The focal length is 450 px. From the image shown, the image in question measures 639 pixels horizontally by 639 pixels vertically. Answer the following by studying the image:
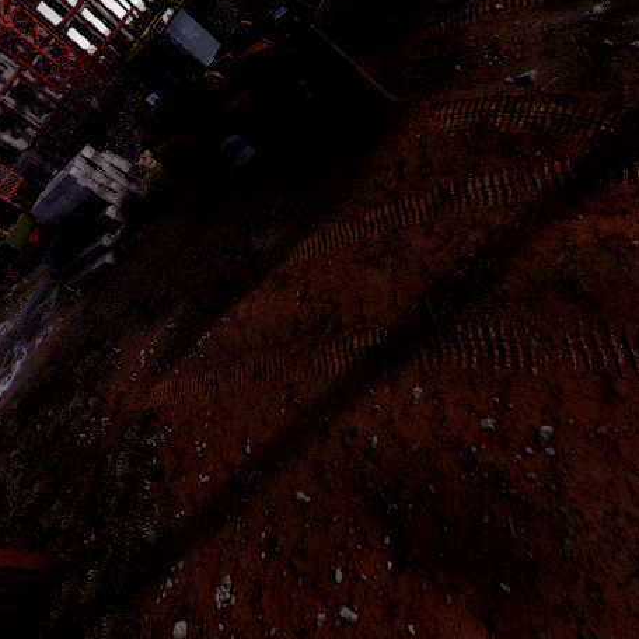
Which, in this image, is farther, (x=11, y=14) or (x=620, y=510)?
(x=11, y=14)

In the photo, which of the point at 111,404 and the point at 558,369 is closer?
the point at 558,369

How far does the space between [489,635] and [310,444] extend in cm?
321

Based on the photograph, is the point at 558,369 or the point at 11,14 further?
the point at 11,14

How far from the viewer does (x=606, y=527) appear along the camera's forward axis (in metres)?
4.09

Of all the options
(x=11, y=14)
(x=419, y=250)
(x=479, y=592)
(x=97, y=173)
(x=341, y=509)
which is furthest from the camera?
(x=11, y=14)

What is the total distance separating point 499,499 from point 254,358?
17.3ft

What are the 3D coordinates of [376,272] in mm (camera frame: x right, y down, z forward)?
(967, -815, 7526)

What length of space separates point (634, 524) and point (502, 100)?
6.46 metres

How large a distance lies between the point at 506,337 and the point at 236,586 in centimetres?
510

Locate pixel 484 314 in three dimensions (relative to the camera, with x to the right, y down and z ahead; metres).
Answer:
(2.17, -0.08, 5.86)

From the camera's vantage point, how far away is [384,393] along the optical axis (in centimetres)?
635

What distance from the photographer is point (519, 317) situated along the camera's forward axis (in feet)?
18.1

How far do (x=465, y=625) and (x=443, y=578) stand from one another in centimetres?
48

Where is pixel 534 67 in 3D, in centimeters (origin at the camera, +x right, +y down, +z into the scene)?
(369, -432, 733)

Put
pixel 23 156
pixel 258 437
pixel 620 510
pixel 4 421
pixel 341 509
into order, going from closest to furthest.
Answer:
pixel 620 510 < pixel 341 509 < pixel 258 437 < pixel 4 421 < pixel 23 156

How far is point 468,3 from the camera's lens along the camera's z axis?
9438mm

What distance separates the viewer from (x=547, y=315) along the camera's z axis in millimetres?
5306

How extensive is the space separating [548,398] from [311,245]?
572cm

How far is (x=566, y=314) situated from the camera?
5160mm

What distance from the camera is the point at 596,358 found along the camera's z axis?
475 centimetres

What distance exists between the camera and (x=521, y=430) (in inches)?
193

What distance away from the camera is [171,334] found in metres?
11.8
